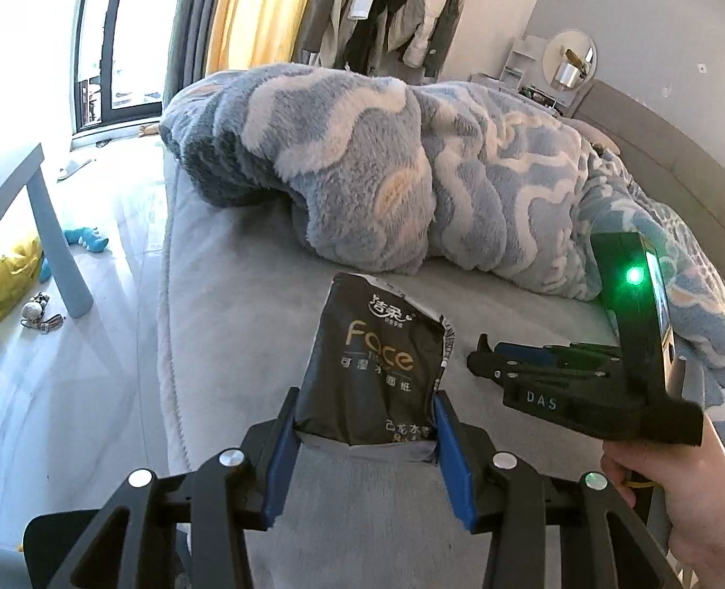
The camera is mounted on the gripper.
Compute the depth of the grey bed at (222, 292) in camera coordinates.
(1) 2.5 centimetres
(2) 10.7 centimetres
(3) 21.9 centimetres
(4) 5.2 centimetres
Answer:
(3) 21.9 centimetres
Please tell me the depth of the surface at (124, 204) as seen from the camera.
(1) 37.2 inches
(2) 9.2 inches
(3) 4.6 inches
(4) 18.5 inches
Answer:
(1) 37.2 inches
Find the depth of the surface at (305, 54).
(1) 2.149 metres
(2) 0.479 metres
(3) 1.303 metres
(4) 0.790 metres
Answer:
(3) 1.303 metres
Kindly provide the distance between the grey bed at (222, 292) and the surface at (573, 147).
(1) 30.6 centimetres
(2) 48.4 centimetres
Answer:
(2) 48.4 centimetres
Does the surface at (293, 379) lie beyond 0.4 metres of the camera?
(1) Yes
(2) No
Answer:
(2) No
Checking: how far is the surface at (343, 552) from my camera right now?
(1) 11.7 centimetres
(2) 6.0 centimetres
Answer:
(1) 11.7 centimetres
